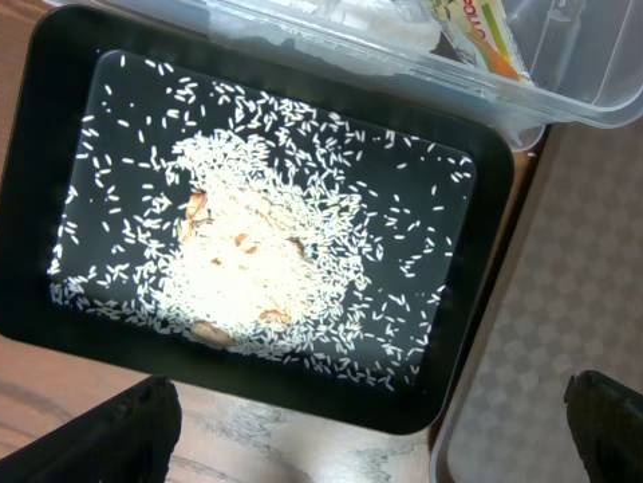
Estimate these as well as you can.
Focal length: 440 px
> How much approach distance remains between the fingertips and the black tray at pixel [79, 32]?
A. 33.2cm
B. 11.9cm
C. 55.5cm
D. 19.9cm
D
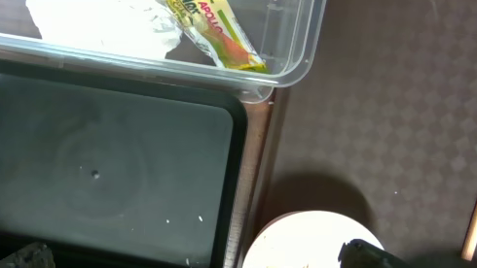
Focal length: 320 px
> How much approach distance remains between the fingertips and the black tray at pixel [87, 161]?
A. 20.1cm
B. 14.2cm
A
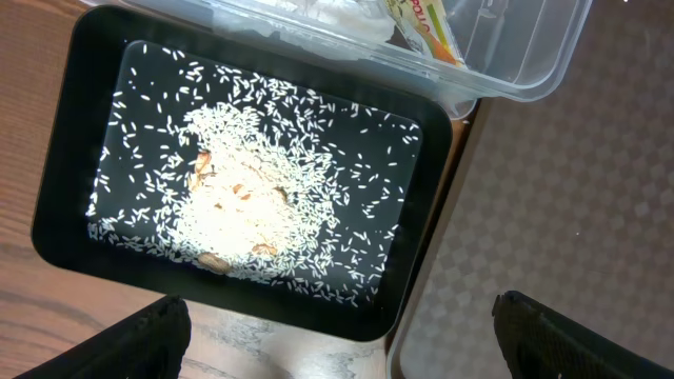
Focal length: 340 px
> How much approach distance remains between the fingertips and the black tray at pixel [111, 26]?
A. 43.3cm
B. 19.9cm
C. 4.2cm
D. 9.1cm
B
